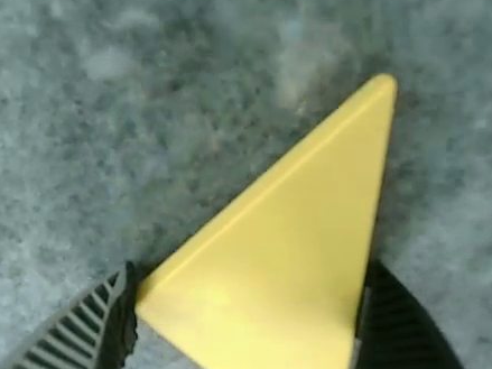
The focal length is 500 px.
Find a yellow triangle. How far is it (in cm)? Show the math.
Pixel: (256, 297)
Opposite edges: (191, 239), (364, 270)
Apparent size = √((364 − 191)² + (270 − 239)²) = 176 px
Actual size ≈ 3.7 cm
Depth = focal length × actual size / apparent size = 500 × 3.7 / 176 = 10.5 cm
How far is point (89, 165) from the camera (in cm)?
10.6
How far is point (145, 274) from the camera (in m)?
0.117
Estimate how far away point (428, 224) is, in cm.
11.1
